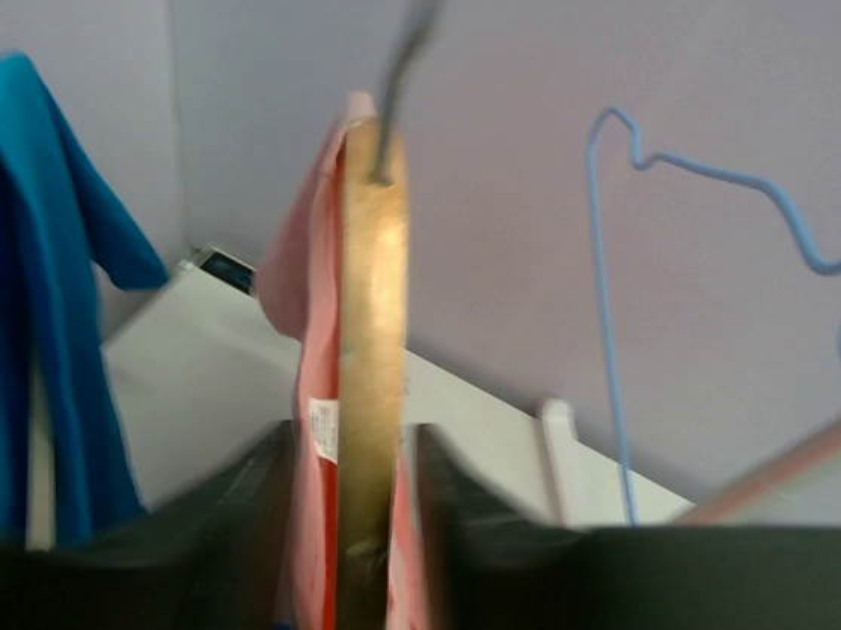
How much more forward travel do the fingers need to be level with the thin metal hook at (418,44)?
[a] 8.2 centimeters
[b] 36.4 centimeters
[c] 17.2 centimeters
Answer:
b
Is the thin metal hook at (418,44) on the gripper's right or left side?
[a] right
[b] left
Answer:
a
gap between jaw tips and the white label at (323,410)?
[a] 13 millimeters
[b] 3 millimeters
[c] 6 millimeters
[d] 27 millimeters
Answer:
d
